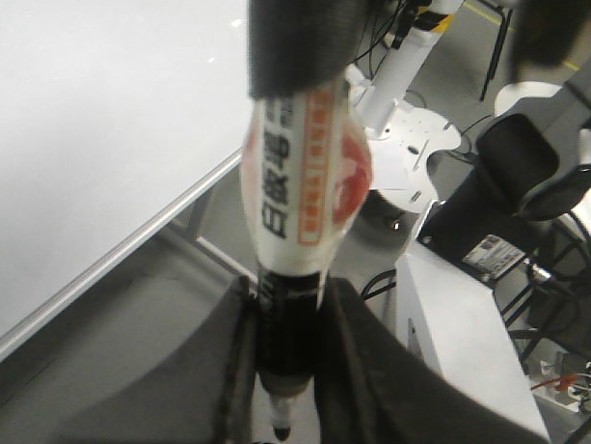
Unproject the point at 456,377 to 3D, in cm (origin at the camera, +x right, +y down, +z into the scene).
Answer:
(12.9, 12.4, 38.6)

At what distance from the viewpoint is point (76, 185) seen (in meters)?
0.41

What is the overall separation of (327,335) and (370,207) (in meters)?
1.73

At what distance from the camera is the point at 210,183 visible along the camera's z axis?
1.855ft

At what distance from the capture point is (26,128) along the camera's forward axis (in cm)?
36.7

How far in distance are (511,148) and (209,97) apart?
0.32 m

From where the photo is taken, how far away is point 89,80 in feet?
1.32

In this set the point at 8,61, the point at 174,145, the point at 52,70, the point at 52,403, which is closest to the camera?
the point at 8,61

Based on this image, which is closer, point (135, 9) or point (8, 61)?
point (8, 61)

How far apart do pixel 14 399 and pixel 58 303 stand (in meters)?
0.74

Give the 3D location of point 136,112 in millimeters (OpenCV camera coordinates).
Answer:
(-153, -105, 450)

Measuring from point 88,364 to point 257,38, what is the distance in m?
1.17

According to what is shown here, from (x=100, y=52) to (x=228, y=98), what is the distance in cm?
18.6

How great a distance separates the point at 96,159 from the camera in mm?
426

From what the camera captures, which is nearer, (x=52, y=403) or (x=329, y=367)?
(x=329, y=367)

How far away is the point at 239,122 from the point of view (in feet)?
1.97

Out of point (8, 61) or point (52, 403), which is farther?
point (52, 403)

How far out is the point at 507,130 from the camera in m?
0.43

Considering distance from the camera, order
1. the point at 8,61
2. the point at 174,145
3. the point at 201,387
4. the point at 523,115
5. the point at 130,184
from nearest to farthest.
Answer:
the point at 201,387
the point at 8,61
the point at 523,115
the point at 130,184
the point at 174,145

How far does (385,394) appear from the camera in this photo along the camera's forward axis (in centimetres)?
6.7

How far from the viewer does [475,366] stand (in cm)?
40.4

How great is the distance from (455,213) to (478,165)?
0.175 ft

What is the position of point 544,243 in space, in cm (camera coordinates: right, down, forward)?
(23.8, 2.0, 45.9)
